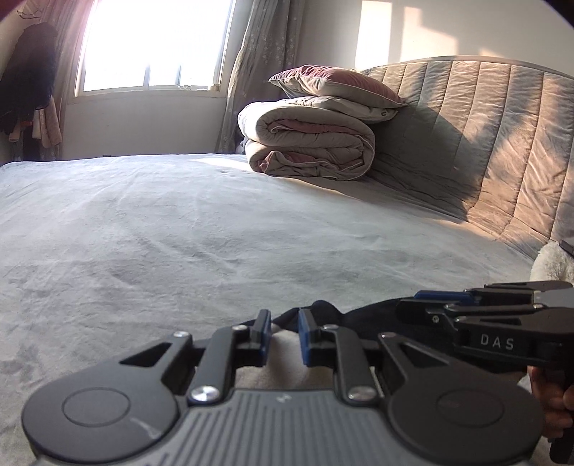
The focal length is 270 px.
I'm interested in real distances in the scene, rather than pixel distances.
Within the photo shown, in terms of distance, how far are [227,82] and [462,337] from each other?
2.570 meters

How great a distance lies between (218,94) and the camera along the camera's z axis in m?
2.072

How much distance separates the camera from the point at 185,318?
0.238 meters

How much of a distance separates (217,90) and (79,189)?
1.966 m

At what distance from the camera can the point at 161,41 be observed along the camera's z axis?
173.7 centimetres

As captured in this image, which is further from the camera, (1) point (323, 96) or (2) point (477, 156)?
(1) point (323, 96)

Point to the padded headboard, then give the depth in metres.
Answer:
(484, 136), 0.649 metres

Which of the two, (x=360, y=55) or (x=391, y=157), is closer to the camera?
(x=391, y=157)

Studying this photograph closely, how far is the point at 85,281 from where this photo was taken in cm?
25.0

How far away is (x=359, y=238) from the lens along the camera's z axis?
1.592 feet

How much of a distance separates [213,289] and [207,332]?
68 millimetres

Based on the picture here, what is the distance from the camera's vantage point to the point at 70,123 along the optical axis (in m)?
1.626

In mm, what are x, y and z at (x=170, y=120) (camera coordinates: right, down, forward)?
(-999, -1176, 2041)

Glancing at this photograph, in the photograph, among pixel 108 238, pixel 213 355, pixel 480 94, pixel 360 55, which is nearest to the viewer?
pixel 213 355

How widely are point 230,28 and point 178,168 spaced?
76.89 inches

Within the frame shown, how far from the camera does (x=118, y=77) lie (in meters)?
1.739

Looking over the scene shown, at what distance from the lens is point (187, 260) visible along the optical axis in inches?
13.33

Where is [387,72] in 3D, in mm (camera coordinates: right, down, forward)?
(543, -931, 1079)
